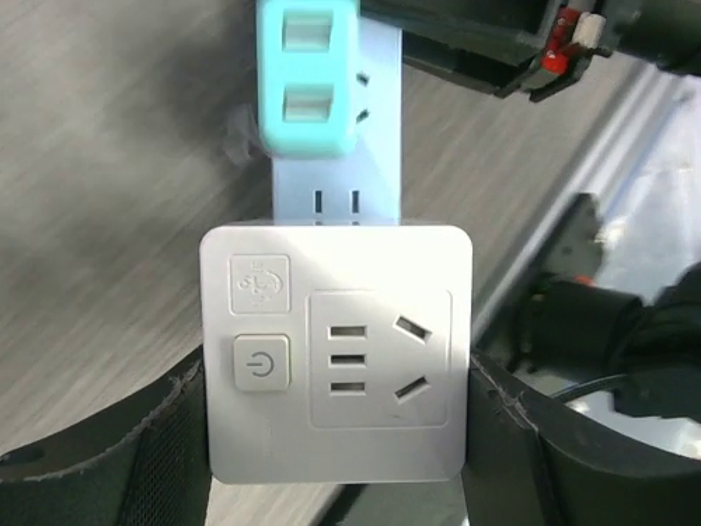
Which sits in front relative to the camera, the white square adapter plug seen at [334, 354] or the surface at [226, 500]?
white square adapter plug seen at [334, 354]
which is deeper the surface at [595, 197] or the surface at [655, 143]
surface at [655, 143]
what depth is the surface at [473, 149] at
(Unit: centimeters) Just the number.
30.6
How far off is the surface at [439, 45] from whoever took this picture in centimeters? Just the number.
21.0
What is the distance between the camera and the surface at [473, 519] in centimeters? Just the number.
12.1
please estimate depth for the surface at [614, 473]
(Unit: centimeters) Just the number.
6.0
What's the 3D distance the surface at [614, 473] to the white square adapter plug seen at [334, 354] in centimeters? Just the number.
6.8
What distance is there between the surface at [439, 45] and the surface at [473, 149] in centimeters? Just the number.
10.3
